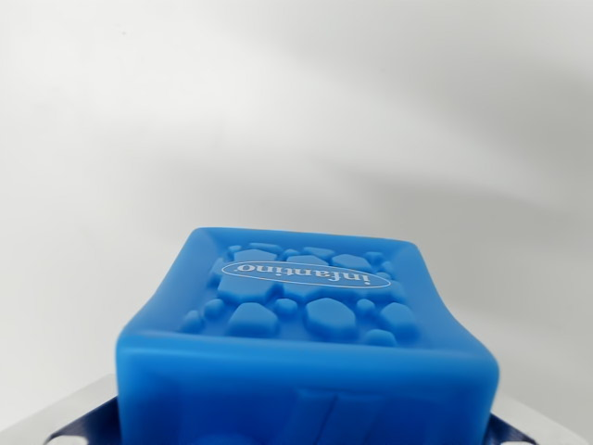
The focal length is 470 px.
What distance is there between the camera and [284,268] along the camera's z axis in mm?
95

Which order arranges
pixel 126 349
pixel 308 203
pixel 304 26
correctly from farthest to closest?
pixel 308 203 > pixel 304 26 > pixel 126 349

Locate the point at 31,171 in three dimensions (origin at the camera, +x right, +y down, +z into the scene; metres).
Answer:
(-0.120, -0.023, 0.209)

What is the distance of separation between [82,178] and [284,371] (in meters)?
0.174

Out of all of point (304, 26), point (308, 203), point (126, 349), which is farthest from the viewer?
point (308, 203)

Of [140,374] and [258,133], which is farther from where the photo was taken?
[258,133]

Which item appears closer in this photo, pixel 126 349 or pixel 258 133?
pixel 126 349

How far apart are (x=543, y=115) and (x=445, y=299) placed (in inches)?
3.64

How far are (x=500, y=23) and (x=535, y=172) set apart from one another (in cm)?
6.5

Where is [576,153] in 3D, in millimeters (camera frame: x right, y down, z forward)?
(119, -31, 206)

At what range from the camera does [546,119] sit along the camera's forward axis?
20.2 centimetres

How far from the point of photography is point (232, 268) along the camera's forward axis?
93 mm

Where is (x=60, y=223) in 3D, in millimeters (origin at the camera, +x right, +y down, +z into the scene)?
(-111, 0, 215)

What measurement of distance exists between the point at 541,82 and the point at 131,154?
6.99 inches

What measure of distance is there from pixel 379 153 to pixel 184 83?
0.289ft

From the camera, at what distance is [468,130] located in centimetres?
20.3

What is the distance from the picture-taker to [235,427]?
0.244 ft

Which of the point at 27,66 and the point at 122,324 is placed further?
the point at 122,324

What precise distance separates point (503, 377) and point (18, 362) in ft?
0.794

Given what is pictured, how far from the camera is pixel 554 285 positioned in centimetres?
22.3

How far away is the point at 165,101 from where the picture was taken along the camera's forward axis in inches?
7.88

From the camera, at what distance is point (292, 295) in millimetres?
85

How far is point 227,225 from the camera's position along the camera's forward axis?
21.5cm
